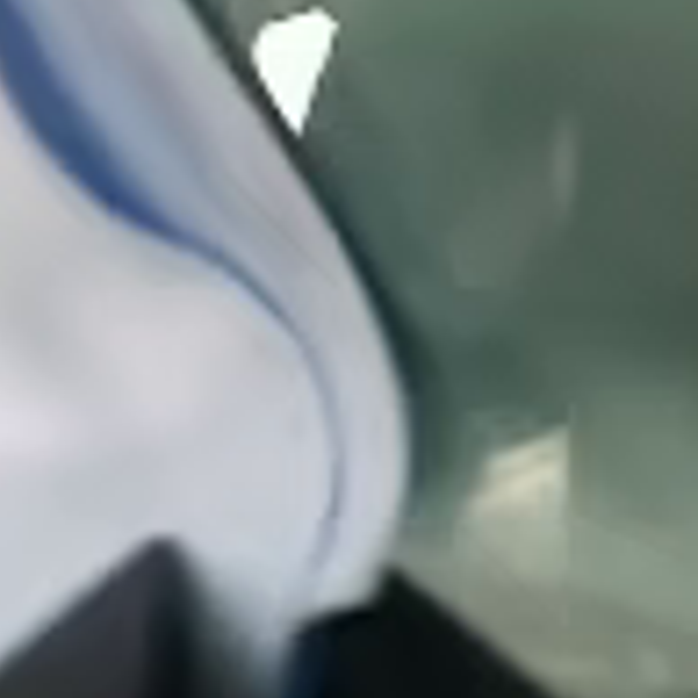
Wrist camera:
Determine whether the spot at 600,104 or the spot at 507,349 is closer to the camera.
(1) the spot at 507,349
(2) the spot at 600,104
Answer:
(2)
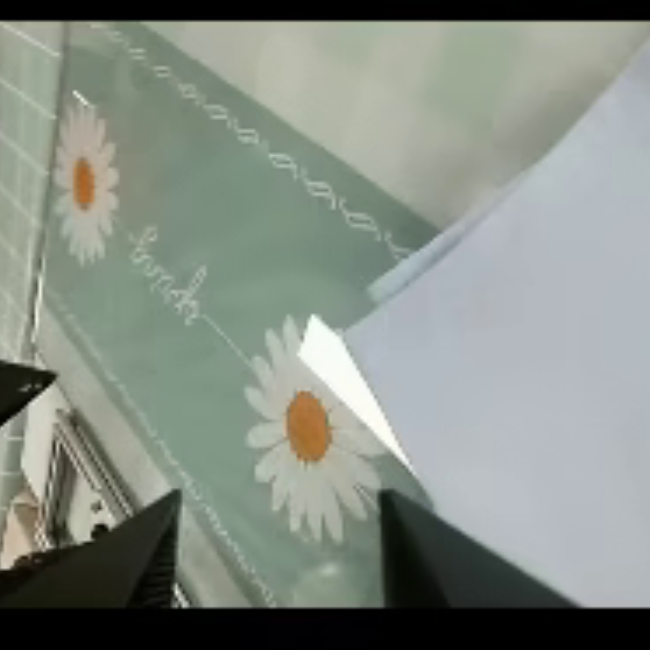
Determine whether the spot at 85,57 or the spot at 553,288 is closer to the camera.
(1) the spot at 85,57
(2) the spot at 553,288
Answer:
(2)
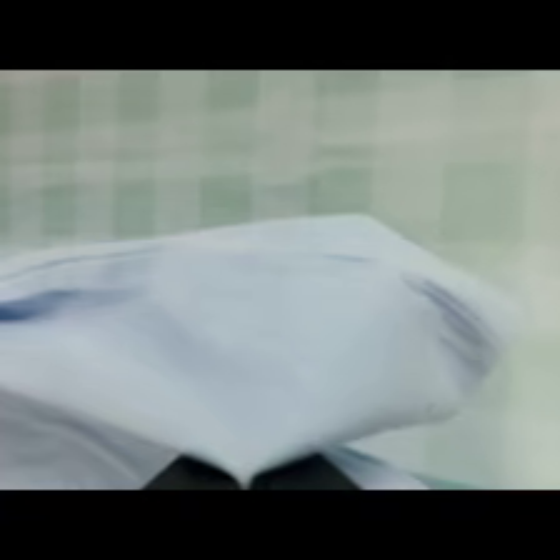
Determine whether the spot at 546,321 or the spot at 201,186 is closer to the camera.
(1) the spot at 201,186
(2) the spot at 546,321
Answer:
(2)
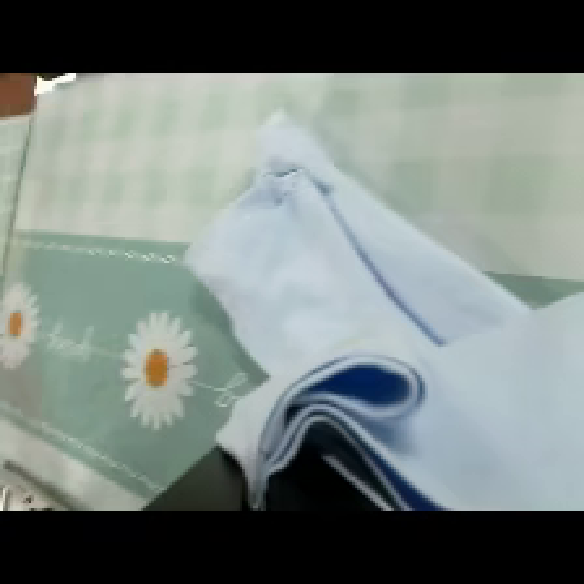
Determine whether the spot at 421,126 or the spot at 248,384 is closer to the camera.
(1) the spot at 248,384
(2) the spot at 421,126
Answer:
(2)
